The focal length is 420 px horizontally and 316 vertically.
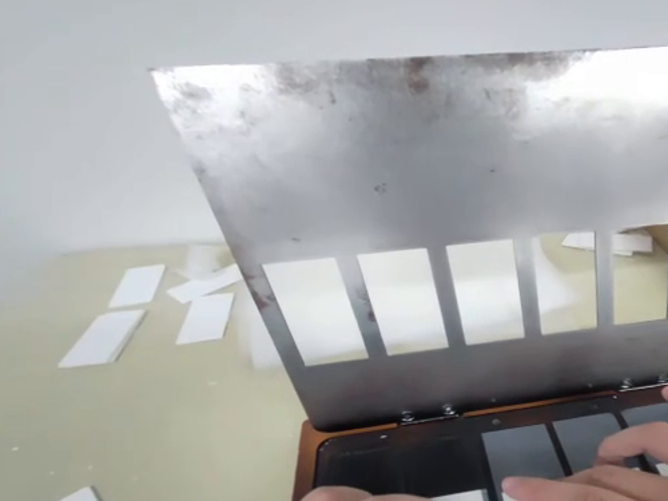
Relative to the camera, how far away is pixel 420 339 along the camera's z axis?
0.767 ft

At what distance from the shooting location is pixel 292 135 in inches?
8.81

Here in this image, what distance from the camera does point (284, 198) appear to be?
23.0cm

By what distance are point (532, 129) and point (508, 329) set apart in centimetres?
13.5

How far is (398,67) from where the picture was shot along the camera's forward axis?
8.33 inches

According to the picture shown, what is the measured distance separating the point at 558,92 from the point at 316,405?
0.252 meters

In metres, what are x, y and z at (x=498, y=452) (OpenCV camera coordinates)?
(0.087, 0.154, 0.210)

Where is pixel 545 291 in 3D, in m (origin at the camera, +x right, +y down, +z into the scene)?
(0.111, 0.025, 0.215)

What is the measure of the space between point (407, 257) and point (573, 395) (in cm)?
16.1

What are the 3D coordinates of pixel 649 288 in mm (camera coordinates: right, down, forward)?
(175, 22, 205)

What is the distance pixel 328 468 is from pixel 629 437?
174mm

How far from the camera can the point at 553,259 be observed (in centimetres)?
21.3

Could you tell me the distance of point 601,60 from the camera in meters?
0.194

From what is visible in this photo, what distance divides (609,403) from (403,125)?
0.239m

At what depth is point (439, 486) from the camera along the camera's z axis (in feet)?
0.660

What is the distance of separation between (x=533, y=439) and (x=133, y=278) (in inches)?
17.49

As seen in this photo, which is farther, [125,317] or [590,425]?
[125,317]

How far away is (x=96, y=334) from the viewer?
45.0 cm

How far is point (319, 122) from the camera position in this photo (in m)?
0.220
